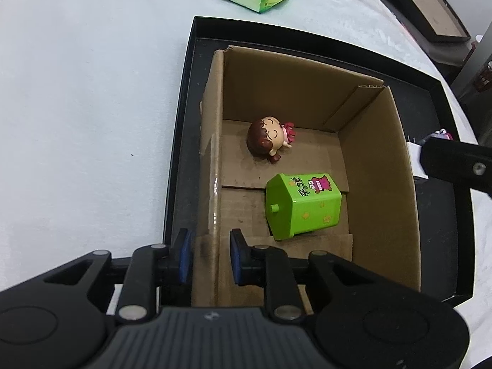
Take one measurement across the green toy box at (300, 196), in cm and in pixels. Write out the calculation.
True size: about 4.7 cm
Opposite edges: (294, 174), (310, 231)
Apparent size = sqrt((310 - 294)^2 + (231 - 174)^2) = 59 px
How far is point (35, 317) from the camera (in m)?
0.049
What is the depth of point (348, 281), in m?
0.079
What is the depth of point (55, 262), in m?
0.209
